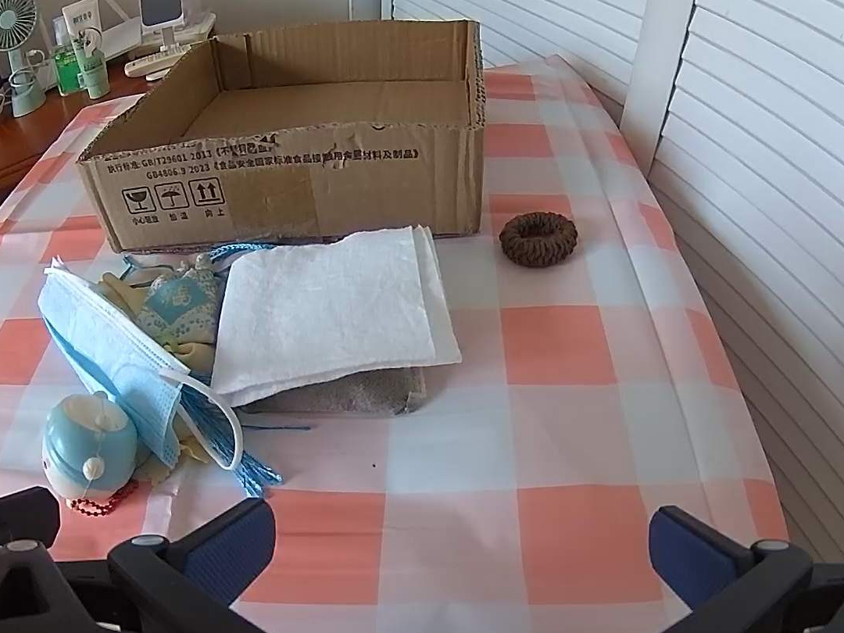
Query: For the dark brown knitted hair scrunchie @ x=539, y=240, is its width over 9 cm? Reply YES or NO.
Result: NO
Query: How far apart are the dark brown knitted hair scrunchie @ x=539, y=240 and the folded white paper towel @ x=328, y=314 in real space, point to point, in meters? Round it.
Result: about 0.14 m
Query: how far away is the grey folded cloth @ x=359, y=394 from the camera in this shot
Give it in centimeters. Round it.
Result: about 27 cm
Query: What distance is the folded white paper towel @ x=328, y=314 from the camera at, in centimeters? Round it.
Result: about 26 cm
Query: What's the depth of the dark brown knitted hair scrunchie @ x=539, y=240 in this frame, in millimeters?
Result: about 339 mm
